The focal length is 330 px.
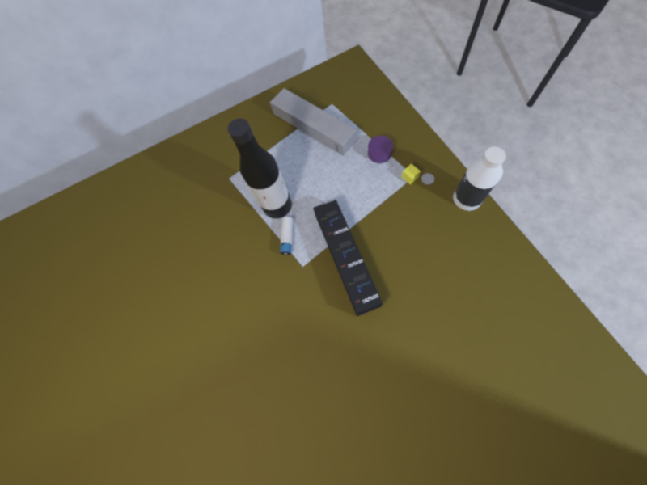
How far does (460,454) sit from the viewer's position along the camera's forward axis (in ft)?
1.588

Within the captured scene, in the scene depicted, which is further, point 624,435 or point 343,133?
point 343,133

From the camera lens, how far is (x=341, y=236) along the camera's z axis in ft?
1.905

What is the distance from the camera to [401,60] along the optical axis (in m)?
1.789

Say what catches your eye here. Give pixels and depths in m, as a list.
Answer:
- bottle (479, 179): 0.527 m
- box (314, 121): 0.680 m
- cube (410, 174): 0.629 m

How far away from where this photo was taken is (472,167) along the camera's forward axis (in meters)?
0.533

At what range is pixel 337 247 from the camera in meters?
0.574

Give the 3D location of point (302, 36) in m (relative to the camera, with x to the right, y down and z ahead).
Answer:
(-0.060, -0.594, 0.950)

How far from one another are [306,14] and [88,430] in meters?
1.058

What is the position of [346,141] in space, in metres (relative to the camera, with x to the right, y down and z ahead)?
(0.046, -0.201, 0.657)

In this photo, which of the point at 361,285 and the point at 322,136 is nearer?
the point at 361,285

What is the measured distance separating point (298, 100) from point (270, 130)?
89 millimetres

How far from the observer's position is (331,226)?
589mm

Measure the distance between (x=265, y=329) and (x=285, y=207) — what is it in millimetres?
227

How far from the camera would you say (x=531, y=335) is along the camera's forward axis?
0.531 meters

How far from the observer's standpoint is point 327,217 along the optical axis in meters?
0.596

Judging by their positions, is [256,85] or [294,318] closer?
[294,318]

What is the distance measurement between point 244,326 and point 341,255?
0.213 m
